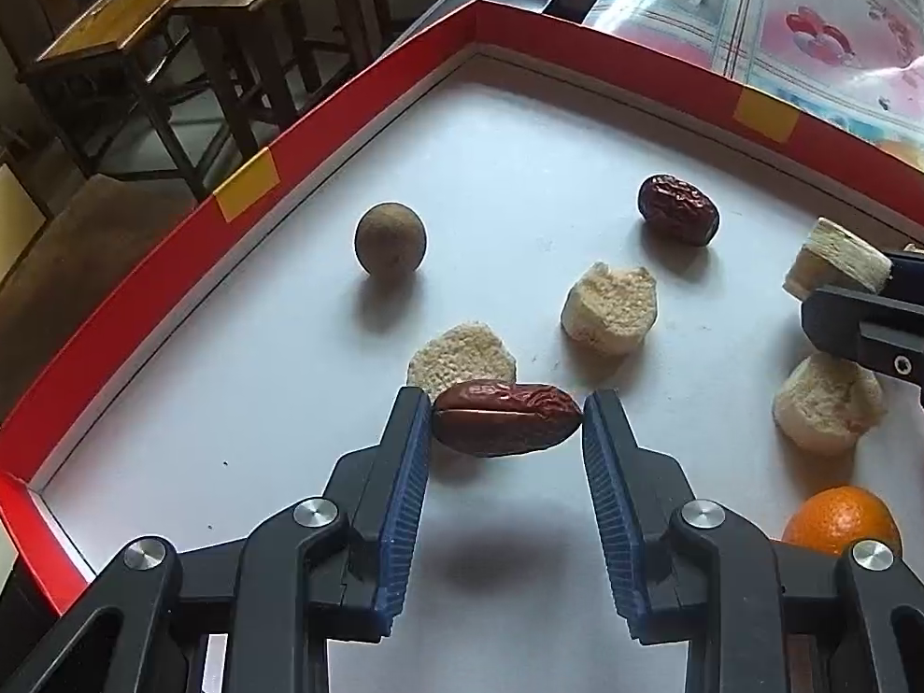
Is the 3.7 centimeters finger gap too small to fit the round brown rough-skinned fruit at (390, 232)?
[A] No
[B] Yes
[A] No

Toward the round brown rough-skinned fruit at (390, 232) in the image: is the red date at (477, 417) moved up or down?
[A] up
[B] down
[A] up

